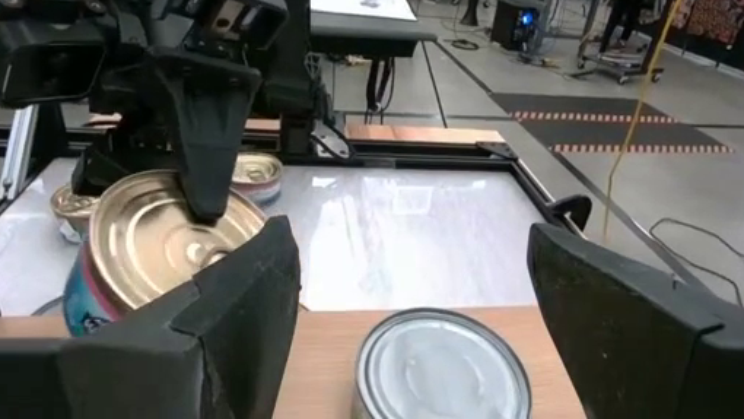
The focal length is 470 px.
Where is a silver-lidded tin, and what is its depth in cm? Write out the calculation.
Pixel: (438, 368)
Edge pixels: (358, 363), (520, 363)
Span in the image = 520 - 358 = 162 px
Real span: about 7.6 cm
Depth = focal length * real span / span in the image = 470 * 7.6 / 162 = 22.0 cm
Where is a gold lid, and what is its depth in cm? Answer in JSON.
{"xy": [153, 248], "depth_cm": 20.0}
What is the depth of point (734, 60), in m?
5.524
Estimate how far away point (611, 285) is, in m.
0.073
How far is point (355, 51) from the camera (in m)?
1.134
